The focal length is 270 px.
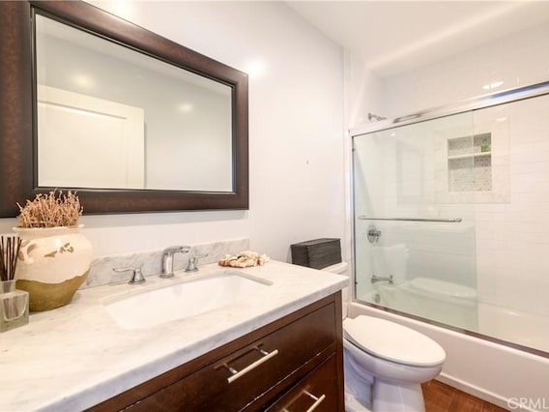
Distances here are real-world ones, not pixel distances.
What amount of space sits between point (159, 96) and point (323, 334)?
110cm

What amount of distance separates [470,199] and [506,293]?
2.46 ft

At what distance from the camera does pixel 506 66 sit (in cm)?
201

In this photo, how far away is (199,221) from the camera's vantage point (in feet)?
3.92

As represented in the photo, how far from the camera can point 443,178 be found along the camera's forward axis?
211cm

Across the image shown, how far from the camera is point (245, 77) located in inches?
53.4

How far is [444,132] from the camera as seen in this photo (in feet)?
6.55

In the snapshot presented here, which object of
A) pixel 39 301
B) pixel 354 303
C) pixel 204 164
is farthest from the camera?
pixel 354 303

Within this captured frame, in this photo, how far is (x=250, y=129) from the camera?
1405 millimetres

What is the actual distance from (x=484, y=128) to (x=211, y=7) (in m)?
2.12

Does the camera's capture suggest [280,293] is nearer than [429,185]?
Yes

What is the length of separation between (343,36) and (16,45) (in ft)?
6.17

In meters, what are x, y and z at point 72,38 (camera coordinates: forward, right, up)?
(0.88, -0.67, 0.56)

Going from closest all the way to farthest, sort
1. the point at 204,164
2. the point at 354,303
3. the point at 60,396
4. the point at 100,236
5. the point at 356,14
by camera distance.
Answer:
1. the point at 60,396
2. the point at 100,236
3. the point at 204,164
4. the point at 356,14
5. the point at 354,303

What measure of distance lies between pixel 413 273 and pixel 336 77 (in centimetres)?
168

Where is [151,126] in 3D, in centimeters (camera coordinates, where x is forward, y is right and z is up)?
(106, -49, 32)

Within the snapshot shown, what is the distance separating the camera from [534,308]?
6.34ft

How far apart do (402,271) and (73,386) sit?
2.29m

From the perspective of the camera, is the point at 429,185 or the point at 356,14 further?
the point at 429,185

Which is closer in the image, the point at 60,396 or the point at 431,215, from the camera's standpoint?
the point at 60,396

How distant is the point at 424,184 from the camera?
84.8 inches

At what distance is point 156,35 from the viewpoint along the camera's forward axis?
41.2 inches

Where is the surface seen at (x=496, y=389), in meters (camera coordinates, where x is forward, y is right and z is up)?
(1.47, 1.21, -1.00)
